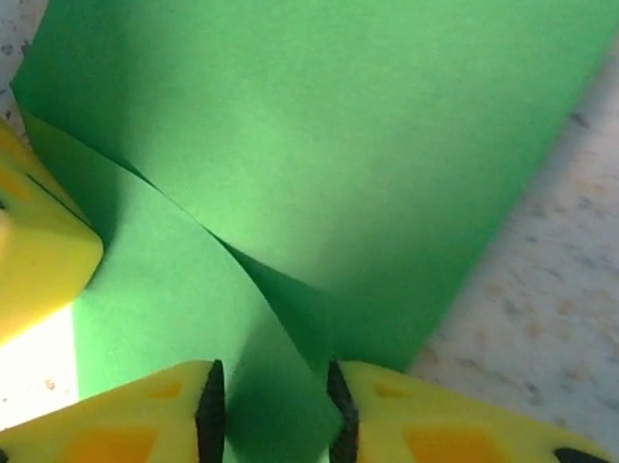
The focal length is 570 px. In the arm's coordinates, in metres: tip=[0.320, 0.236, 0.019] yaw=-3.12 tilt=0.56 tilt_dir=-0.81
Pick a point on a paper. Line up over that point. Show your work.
Paper: at (382, 41)
Where the gripper would land: (286, 378)
Error right in the image ≈ 0.015 m
Error up in the image ≈ 0.057 m
Image right, in the arm's axes = (cos(yaw), sin(yaw)) = (cos(-3.12), sin(-3.12)) = (-1.000, -0.022)
Image up, in the arm's axes = (-sin(yaw), cos(yaw)) = (0.022, -1.000)
Move = error right × image right + error up × image up = 0.015 × (-1.000, -0.022) + 0.057 × (0.022, -1.000) = (-0.014, -0.057) m
New position = tip + move = (0.320, 0.236) + (-0.014, -0.057) = (0.306, 0.179) m
Length of the move = √((-0.014)² + (-0.057)²) = 0.059 m
Lined up before moving (within 0.02 m)? 0.059 ≥ 0.02, so no
